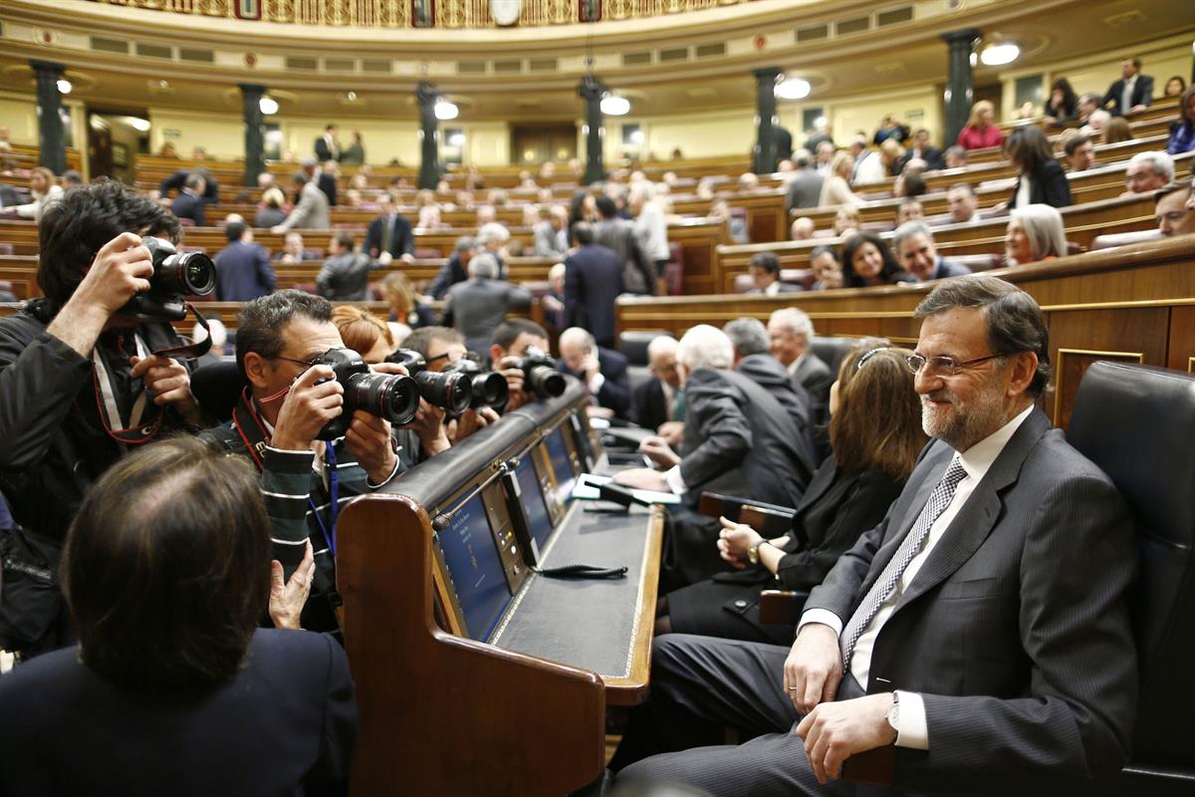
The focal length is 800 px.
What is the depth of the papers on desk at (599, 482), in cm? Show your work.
Endpoints: (574, 486), (680, 496)
Real span ≈ 33.0 cm
Span in the image = √((680 - 574)² + (496 - 486)²) = 106 px
Distance = focal length · real span / span in the image = 800 · 33.0 / 106 = 249.1 cm
